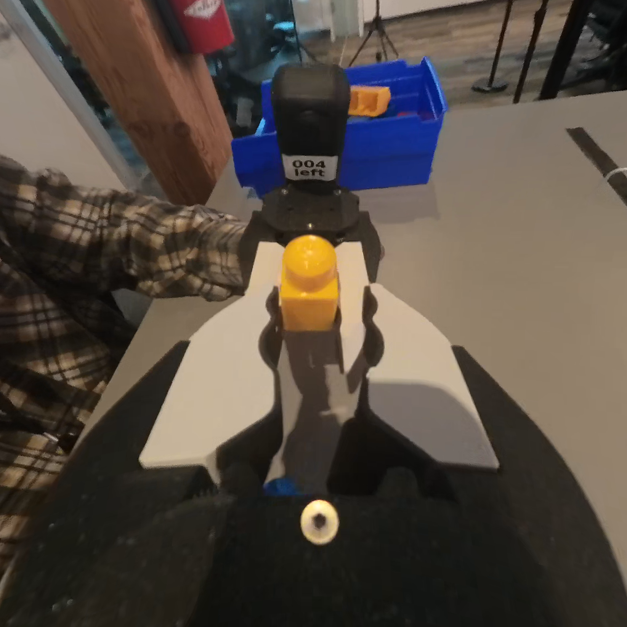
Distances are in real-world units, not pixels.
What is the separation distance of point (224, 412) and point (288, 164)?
199mm

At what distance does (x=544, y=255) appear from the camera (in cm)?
33.6

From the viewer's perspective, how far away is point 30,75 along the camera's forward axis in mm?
1623

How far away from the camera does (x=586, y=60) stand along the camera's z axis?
7.389 feet

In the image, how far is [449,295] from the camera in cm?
32.8

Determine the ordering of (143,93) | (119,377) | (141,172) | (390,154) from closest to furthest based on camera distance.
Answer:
(119,377)
(390,154)
(143,93)
(141,172)

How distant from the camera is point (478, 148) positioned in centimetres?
48.4

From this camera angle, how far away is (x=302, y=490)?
24.3 centimetres

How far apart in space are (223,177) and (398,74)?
34.8 centimetres

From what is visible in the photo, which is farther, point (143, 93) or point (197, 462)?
point (143, 93)

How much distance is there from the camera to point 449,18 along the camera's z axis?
3.54 m

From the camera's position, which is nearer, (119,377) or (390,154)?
(119,377)

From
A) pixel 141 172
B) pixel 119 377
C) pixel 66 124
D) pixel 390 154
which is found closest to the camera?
pixel 119 377

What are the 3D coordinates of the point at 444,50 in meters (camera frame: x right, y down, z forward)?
(1.290, -2.571, 2.935)

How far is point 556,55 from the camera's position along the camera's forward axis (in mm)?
917

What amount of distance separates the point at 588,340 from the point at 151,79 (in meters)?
0.82

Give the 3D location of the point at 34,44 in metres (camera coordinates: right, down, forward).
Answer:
(-1.440, -1.391, 1.615)

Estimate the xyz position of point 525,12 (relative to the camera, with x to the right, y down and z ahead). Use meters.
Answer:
(2.282, -3.227, 3.196)

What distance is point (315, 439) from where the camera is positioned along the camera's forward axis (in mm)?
264

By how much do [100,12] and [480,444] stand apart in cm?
83.2

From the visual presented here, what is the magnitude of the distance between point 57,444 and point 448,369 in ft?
1.39

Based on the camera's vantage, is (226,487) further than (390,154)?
No

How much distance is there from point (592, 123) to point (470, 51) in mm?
3334
